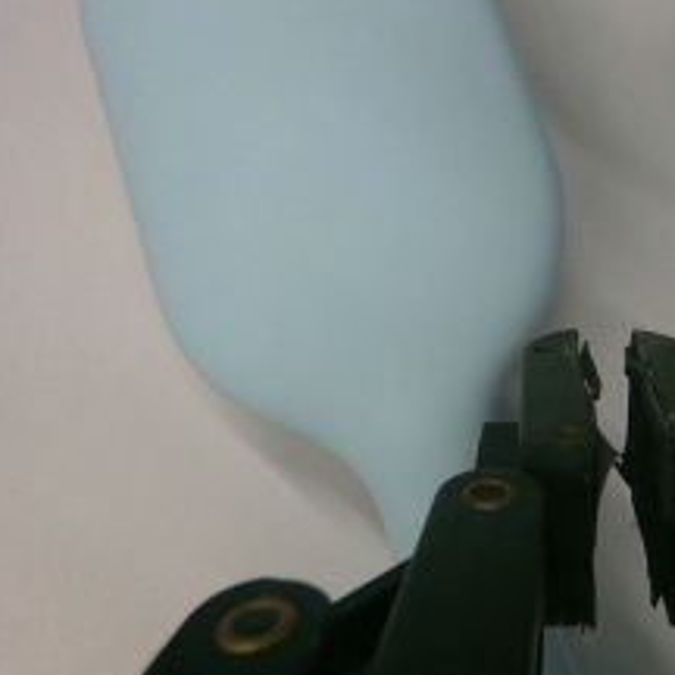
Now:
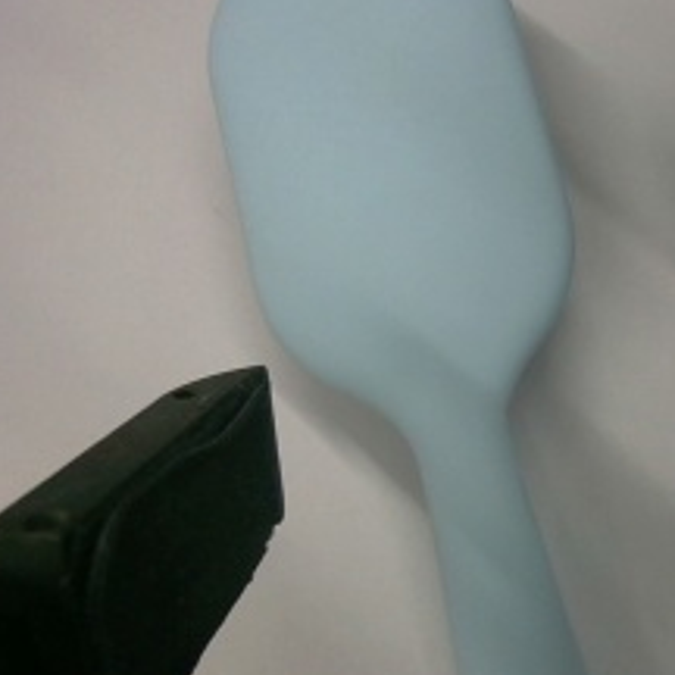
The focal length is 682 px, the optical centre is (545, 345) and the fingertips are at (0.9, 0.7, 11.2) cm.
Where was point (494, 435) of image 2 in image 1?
[466, 455]
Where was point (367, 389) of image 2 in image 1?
[300, 417]
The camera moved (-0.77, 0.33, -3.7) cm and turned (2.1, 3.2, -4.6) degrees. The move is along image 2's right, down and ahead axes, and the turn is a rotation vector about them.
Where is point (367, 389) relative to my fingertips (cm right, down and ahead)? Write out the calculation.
Same point in image 1: (300, 417)
Lens distortion: small
Corrected for the turn = (300, 417) rotated by (-2.1, -3.2, 4.6) degrees = (249, 422)
Parallax in x = 249 - 367 = -118 px
Pixels from centre = 249 - 545 = -296 px
Depth = (focal length * move right - pixels from centre * move ahead) / parallax = (682 * (-0.77) - (-296) * (-3.7)) / (-118) = (-525.14 - 1095.2) / (-118) = -1620.34 / (-118) = 13.7 cm
Right of the camera = (x - centre x) * depth / focal length = (367 - 545) * 13.7 / 682 = -3.6 cm
Down from the camera = (y - centre y) * depth / focal length = (389 - 345) * 13.7 / 682 = 0.9 cm
From the fingertips = (right, down, depth) - fingertips = (-3.6, 0.9, 13.7) - (0.9, 0.7, 11.2) = (-4.5, 0.2, 2.5) cm
Is that point where the fingertips would close? no
